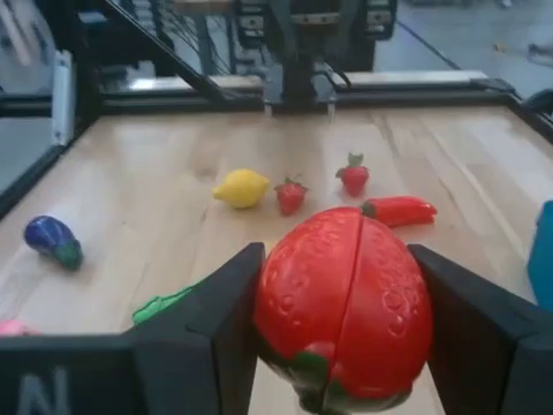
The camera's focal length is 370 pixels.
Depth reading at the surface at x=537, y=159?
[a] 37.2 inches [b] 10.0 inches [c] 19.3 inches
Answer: [c] 19.3 inches
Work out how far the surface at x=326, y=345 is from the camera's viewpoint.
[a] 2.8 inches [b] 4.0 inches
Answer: [a] 2.8 inches
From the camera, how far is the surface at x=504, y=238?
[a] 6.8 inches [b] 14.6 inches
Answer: [b] 14.6 inches
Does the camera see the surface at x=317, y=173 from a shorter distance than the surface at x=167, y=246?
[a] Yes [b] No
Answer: [b] No
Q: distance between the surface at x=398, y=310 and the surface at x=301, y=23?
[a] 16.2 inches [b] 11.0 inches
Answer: [a] 16.2 inches
